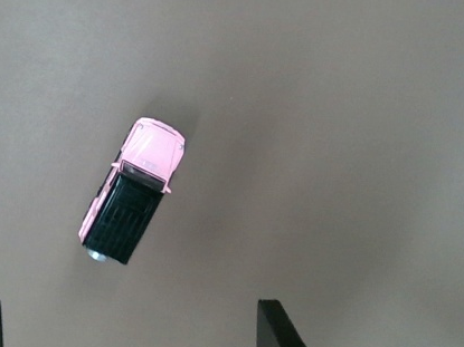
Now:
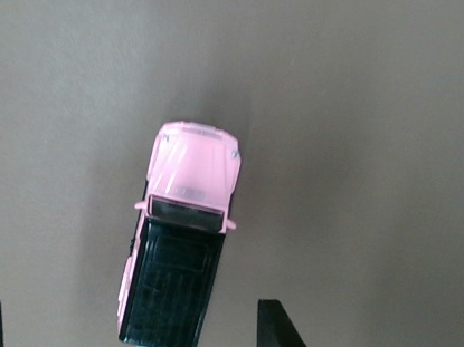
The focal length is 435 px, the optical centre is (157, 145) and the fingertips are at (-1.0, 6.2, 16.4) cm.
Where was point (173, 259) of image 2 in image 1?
[129, 201]
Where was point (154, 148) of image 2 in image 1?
[132, 131]
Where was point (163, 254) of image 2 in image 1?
[124, 197]
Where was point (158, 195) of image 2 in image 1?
[127, 161]
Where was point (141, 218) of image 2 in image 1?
[112, 171]
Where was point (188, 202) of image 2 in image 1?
[145, 169]
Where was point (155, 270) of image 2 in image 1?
[116, 206]
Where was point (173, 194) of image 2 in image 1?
[137, 163]
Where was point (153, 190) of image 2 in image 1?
[125, 157]
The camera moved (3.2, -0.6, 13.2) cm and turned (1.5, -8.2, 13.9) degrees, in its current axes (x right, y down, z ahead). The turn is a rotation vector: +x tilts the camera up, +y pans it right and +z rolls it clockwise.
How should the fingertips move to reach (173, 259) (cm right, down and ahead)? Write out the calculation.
In image 1: (129, 201)
Lens distortion: small
Without the rotation = (129, 201) rotated by (-1.5, 8.2, -13.9) degrees = (207, 210)
Parallax in y = 210 - 259 = -49 px
Pixels from centre = 210 - 145 = 65 px
Depth = (focal length * move down - pixels from centre * move ahead) / parallax = (435 * (-0.6) - 65 * 13.2) / (-49) = (-261 - 858) / (-49) = -1119 / (-49) = 22.8 cm
Right of the camera = (x - centre x) * depth / focal length = (173 - 157) * 22.8 / 435 = 0.8 cm
Down from the camera = (y - centre y) * depth / focal length = (259 - 145) * 22.8 / 435 = 6.0 cm
Offset = (right, down, depth) - fingertips = (0.8, 6.0, 22.8) - (-1.0, 6.2, 16.4) = (1.8, -0.2, 6.4) cm
Between the fingers? no
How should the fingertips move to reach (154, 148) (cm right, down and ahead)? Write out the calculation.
In image 1: (132, 131)
Lens distortion: small
Without the rotation = (132, 131) rotated by (-1.5, 8.2, -13.9) degrees = (193, 141)
Parallax in x = 193 - 154 = 39 px
Pixels from centre = 193 - 157 = 36 px
Depth = (focal length * move right - pixels from centre * move ahead) / parallax = (435 * 3.2 - 36 * 13.2) / 39 = (1392 - 475.2) / 39 = 916.8 / 39 = 23.5 cm
Right of the camera = (x - centre x) * depth / focal length = (154 - 157) * 23.5 / 435 = -0.2 cm
Down from the camera = (y - centre y) * depth / focal length = (148 - 145) * 23.5 / 435 = 0.2 cm
Offset = (right, down, depth) - fingertips = (-0.2, 0.2, 23.5) - (-1.0, 6.2, 16.4) = (0.8, -6.0, 7.1) cm
Between the fingers? no
